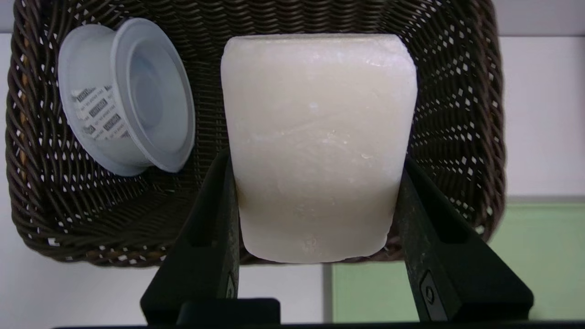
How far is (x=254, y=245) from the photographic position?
5.05 inches

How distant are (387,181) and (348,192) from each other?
15mm

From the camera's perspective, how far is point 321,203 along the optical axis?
114 mm

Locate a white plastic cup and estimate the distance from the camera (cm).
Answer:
(123, 98), 17.0 cm

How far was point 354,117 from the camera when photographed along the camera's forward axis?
0.326 ft

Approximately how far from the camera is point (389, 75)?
0.309ft

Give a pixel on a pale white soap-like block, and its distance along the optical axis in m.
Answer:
(317, 137), 0.103 m

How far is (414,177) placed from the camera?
11.1 centimetres

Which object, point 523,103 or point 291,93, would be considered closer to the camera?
point 291,93

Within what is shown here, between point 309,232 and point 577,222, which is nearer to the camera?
point 309,232

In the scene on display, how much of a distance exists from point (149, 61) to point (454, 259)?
0.22 meters

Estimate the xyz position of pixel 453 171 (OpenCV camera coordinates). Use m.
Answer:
(0.113, 0.004, 0.204)

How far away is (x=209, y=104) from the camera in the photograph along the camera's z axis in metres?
0.28

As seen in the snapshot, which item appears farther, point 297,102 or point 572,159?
point 572,159

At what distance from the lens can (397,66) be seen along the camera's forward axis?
0.09 meters

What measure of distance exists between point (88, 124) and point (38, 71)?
0.05 m

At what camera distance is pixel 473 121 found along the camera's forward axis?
19.1 centimetres

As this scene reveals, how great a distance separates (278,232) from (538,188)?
29.0cm

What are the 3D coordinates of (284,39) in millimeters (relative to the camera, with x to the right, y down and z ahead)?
(-3, -41, 96)
